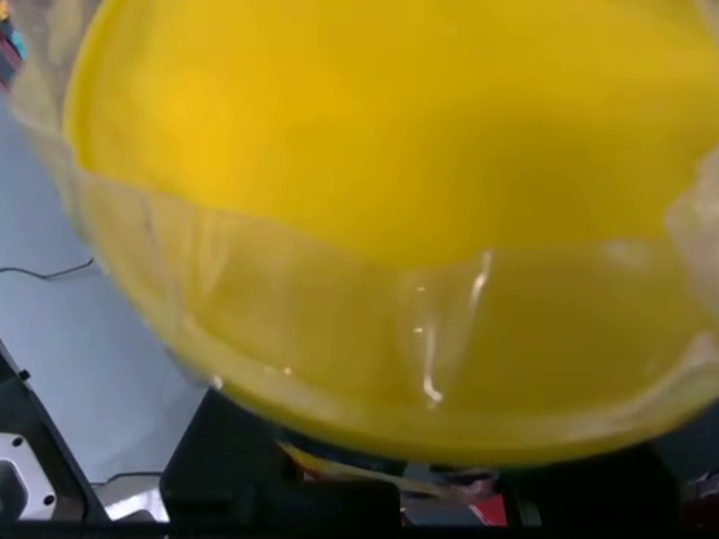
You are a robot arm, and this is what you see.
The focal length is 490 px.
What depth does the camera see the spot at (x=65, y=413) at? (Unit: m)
1.27 m

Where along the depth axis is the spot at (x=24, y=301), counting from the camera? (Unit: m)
1.43 m

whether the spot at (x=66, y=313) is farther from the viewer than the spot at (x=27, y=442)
yes

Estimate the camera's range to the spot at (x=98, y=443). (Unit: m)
1.23 m

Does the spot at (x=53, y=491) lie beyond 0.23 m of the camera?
yes

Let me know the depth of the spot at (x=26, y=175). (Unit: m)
1.62 m

